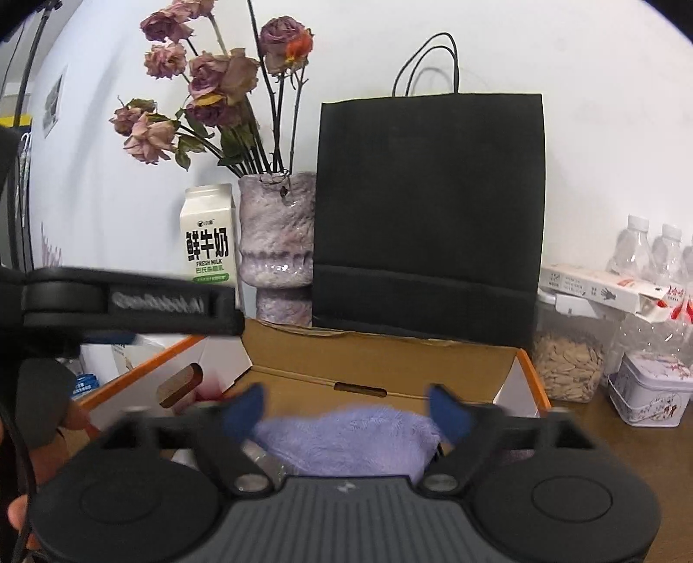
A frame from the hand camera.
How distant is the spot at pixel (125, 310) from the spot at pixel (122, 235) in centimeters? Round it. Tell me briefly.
Close to 91 centimeters.
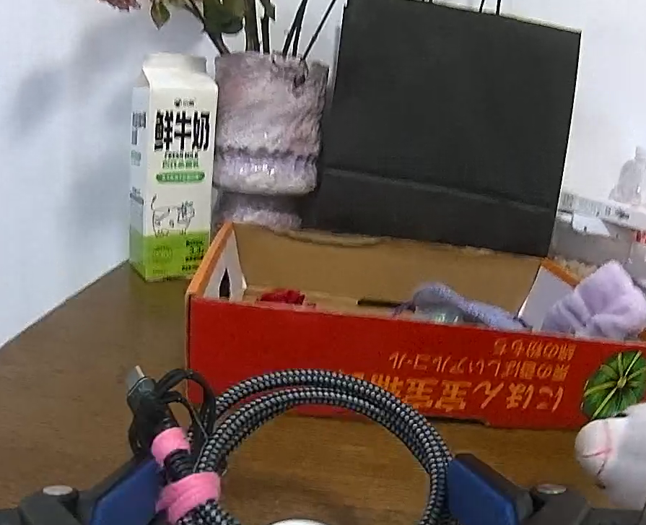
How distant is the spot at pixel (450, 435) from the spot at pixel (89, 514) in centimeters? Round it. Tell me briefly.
Close to 26 centimeters.
